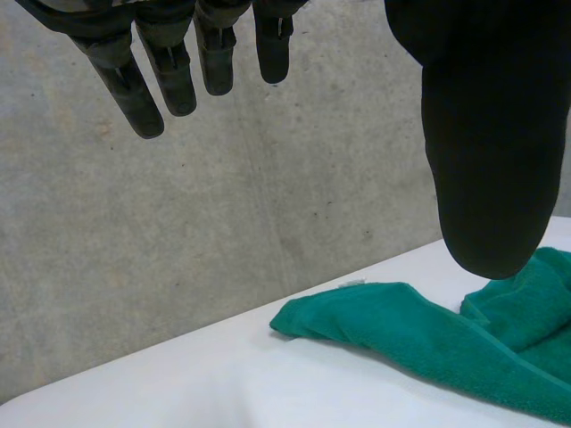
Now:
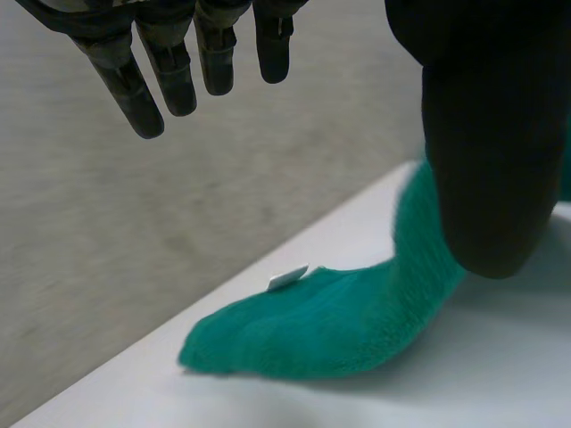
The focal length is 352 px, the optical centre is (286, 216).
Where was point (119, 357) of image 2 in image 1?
[230, 320]
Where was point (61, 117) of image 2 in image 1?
[231, 131]
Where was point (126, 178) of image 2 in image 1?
[265, 186]
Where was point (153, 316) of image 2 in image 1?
[259, 296]
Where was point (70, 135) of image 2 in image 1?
[234, 146]
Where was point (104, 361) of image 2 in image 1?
[219, 320]
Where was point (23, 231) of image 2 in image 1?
[189, 212]
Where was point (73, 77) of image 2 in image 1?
[246, 101]
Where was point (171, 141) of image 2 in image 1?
[305, 161]
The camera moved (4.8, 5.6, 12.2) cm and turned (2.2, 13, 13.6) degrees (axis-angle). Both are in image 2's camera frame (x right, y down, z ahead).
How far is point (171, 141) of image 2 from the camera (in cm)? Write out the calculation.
Same point in image 1: (305, 161)
Lens distortion: small
Corrected for the turn = (305, 161) rotated by (-2.2, -13, -13.6) degrees = (213, 180)
Disparity in x = 213 - 171 = 42 px
Pixels from centre = 213 - 286 = -73 px
Depth = (focal length · move right - pixels from centre · move ahead) / disparity = (352 · 4.8 - (-73) · 12.2) / 42 = (1689.6 - (-890.6)) / 42 = 2580.2 / 42 = 61.4 cm
